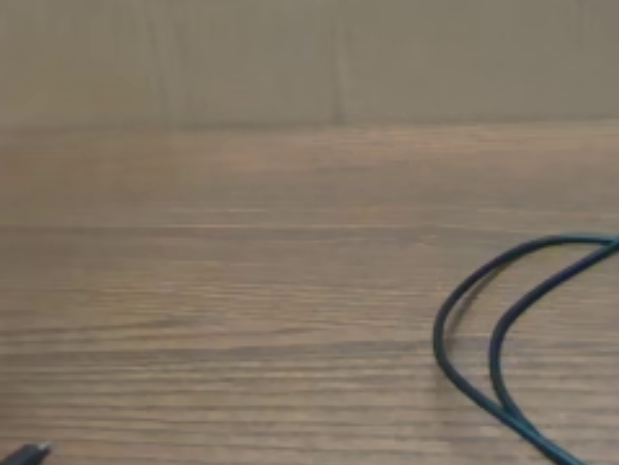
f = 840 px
**what is distance of the spot at pixel (488, 267) to the camera
Answer in a sentence.**
I'd estimate 17.9 inches.

**Estimate how far the spot at pixel (519, 269) lies from the spot at pixel (615, 357) in the physical scene. Tell me briefly.**
roughly 3.2 inches

**Does the gap between the lens and the spot at pixel (439, 169) exceed 53 inches? Reply YES or NO.**
NO.

**What's the z-distance of the spot at pixel (125, 295) from the camera? Tell me briefly.**
Close to 18.9 inches.

**Can you measure the spot at pixel (439, 169) to the spot at pixel (488, 267)? Tell me briefly.**
Around 5.0 inches, point to point.

